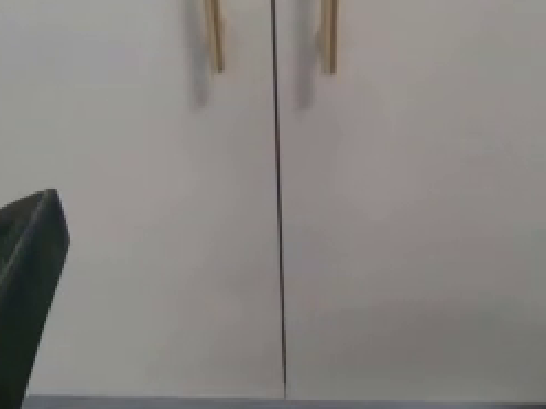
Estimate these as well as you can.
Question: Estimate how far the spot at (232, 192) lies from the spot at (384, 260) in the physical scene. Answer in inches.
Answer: ~6.3 in

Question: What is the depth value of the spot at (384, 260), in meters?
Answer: ~0.667 m

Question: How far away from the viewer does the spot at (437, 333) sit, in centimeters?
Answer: ~73.3 cm

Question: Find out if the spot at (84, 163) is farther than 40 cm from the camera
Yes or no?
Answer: yes

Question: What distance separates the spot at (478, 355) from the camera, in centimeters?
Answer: ~75.3 cm

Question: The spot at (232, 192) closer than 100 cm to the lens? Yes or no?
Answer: yes

